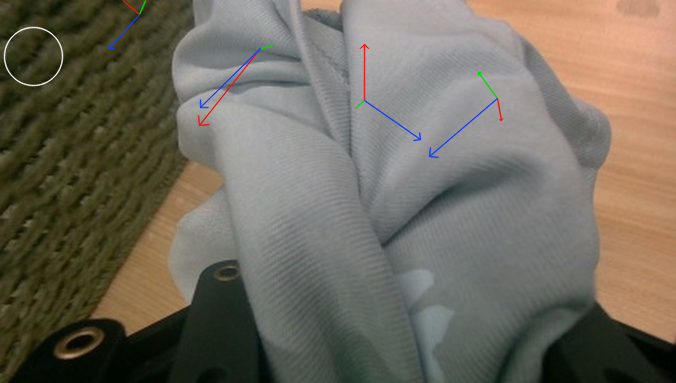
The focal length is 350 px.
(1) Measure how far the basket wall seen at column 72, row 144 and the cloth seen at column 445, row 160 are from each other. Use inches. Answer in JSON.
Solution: {"answer_in": 5.9}
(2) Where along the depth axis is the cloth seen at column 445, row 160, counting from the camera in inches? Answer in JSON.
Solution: {"answer_in": 2.5}
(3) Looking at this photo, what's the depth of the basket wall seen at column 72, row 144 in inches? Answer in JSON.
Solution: {"answer_in": 5.5}
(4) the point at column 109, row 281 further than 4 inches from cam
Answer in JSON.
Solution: {"answer": true}
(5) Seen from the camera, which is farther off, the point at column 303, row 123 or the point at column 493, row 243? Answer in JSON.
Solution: {"answer": "point at column 303, row 123"}
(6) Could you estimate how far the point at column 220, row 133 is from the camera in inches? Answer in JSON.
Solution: {"answer_in": 3.0}
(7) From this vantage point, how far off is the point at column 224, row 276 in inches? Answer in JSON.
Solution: {"answer_in": 3.1}
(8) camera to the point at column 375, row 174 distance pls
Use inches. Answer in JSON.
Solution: {"answer_in": 2.8}
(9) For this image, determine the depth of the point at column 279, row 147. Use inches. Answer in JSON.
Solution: {"answer_in": 2.7}
